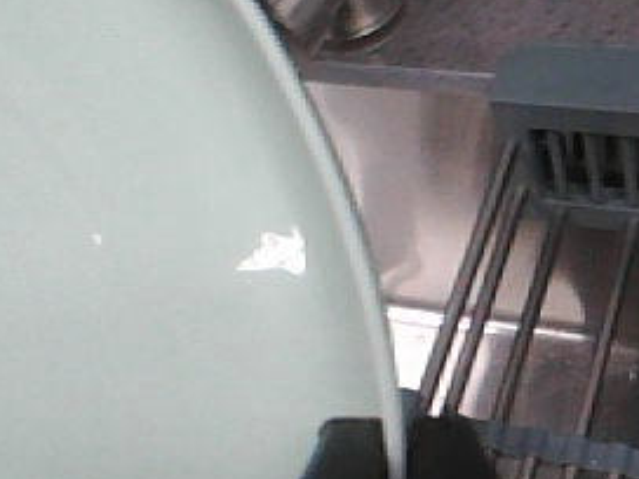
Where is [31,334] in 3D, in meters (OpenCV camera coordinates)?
(-0.036, 0.012, 0.150)

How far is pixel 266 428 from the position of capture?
13.6 centimetres

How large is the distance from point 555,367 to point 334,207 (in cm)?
40.3

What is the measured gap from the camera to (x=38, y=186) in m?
0.148

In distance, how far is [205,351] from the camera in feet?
0.460

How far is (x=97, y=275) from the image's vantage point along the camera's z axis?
0.146 meters

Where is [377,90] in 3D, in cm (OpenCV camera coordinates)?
(2.8, -7.1, 55.3)

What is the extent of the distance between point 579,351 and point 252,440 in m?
0.393

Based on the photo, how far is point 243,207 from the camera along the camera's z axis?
0.138 metres

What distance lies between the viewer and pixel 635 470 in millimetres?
465

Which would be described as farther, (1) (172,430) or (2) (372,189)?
(2) (372,189)

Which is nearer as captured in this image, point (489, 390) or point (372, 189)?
point (489, 390)

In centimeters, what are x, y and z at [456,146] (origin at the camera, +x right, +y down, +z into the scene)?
(6.7, -4.5, 56.1)

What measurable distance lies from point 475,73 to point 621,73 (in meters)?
0.067

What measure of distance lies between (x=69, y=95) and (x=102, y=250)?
0.019 metres

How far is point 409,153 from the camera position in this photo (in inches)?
22.82

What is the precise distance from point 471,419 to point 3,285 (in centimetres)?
36.8

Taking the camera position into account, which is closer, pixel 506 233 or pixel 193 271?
pixel 193 271

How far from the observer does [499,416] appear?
1.620ft

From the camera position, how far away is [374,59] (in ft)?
1.788

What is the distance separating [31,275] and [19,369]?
12 mm

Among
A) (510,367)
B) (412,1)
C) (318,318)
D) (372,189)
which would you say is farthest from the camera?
(372,189)

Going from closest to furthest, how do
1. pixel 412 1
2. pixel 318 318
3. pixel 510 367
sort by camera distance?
1. pixel 318 318
2. pixel 510 367
3. pixel 412 1
